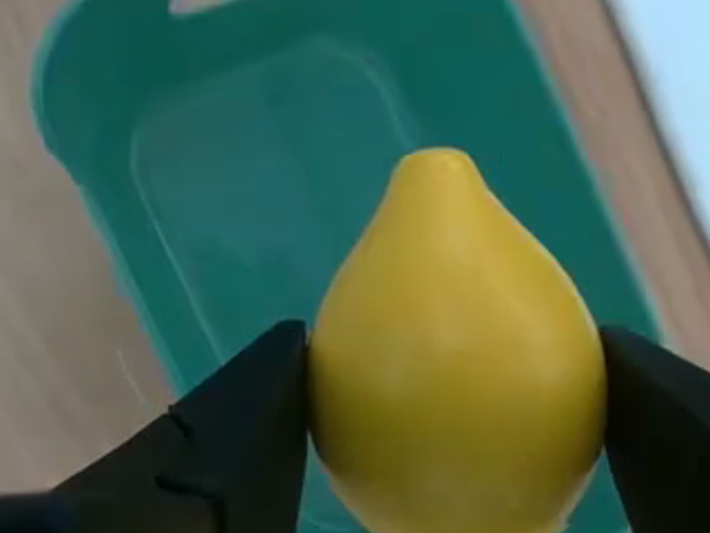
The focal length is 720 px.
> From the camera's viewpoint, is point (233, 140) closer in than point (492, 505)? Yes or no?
no
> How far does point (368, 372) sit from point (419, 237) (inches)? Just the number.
0.8
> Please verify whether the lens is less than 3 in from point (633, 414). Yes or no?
no
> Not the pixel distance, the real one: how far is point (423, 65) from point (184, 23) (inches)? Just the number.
2.5
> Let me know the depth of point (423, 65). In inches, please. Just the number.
7.5
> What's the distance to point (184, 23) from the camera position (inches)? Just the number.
6.5
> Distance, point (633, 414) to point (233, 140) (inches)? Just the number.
5.4
